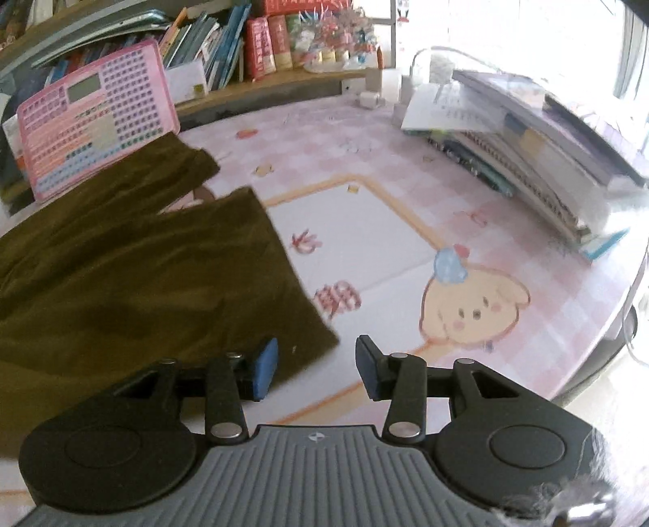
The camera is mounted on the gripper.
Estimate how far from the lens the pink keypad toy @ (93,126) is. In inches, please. 15.2 in.
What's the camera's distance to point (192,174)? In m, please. 0.329 m.
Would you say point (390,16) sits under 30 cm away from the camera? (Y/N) N.
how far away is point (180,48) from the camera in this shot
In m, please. 0.427 m.
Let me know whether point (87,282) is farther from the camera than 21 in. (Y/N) N.
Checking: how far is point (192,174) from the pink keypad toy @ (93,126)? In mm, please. 286 mm.
